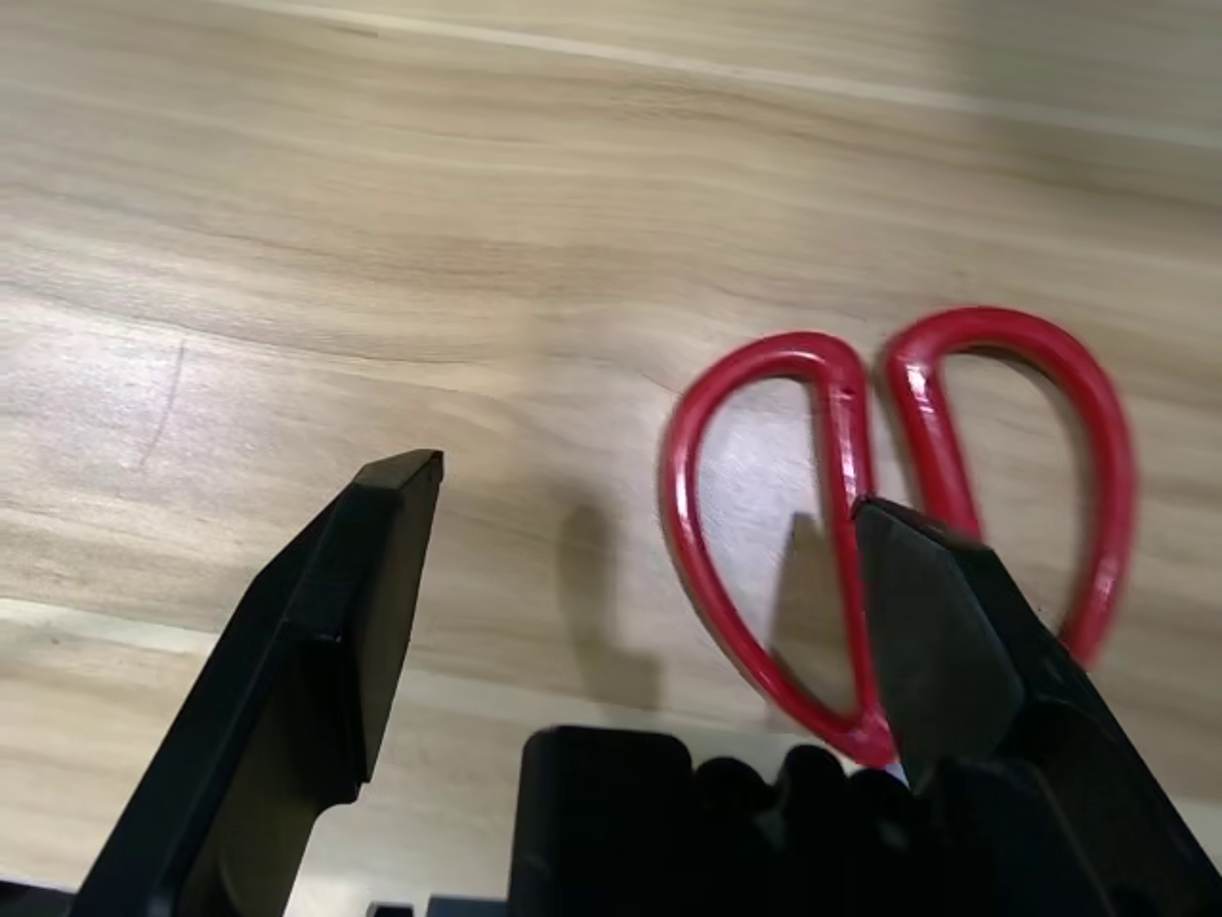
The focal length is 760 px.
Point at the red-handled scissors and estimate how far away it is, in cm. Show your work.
Location: (808, 358)
Edge pixels: (757, 341), (784, 709)
Size in pixels = √((784 − 757)² + (709 − 341)²) = 369 px
True size ≈ 6.7 cm
Distance = focal length × true size / size in pixels = 760 × 6.7 / 369 = 13.8 cm
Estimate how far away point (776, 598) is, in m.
0.139
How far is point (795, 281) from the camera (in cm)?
14.5
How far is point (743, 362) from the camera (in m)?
0.139
